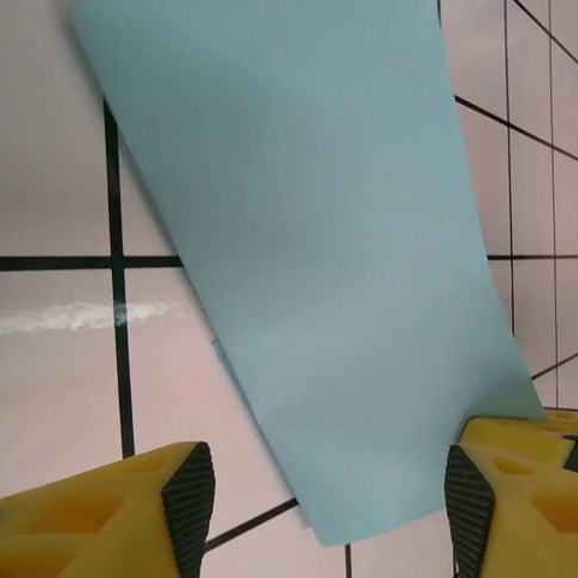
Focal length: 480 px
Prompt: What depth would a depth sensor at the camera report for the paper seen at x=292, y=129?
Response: 16.4 centimetres

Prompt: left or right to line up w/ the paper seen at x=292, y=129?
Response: Left

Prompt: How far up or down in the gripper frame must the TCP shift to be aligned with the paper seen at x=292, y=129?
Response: Up by 5.0 centimetres

